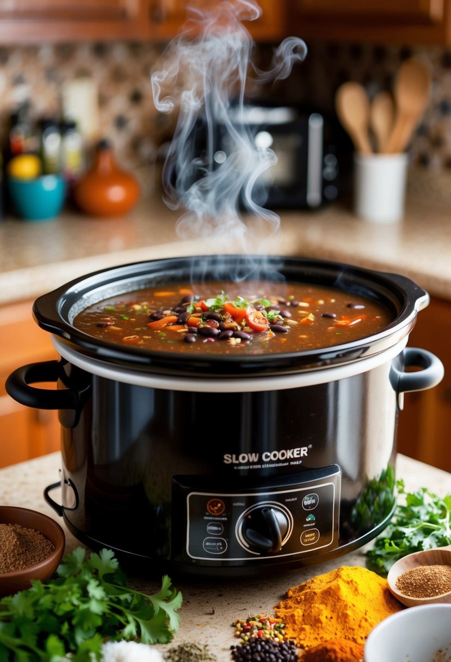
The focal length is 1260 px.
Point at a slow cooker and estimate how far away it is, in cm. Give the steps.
Location: (228, 428)
Edges: (10, 394), (439, 378)
Apparent size = √((439 − 10)² + (394 − 378)²) = 429 px
Physical size ≈ 41.9 cm
Distance = focal length × physical size ÷ apparent size = 1260 × 41.9 ÷ 429 = 123.1 cm
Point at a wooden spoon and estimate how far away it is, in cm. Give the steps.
Location: (408, 102)
Edges: (396, 153), (419, 60)
Apparent size = √((419 − 396)² + (153 − 60)²) = 96 px
Physical size ≈ 18.0 cm
Distance = focal length × physical size ÷ apparent size = 1260 × 18.0 ÷ 96 = 236.2 cm
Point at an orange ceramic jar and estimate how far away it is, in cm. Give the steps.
Location: (106, 186)
Edges: (103, 140), (108, 216)
Apparent size = √((108 − 103)² + (216 − 140)²) = 76 px
Physical size ≈ 14.4 cm
Distance = focal length × physical size ÷ apparent size = 1260 × 14.4 ÷ 76 = 238.7 cm
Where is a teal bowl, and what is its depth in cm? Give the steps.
Location: (37, 196)
Edges: (10, 198), (65, 195)
Apparent size = √((65 − 10)² + (198 − 195)²) = 55 px
Physical size ≈ 10.2 cm
Distance = focal length × physical size ÷ apparent size = 1260 × 10.2 ÷ 55 = 233.7 cm
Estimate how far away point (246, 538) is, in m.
1.217
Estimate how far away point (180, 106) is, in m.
2.703
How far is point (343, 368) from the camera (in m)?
1.210
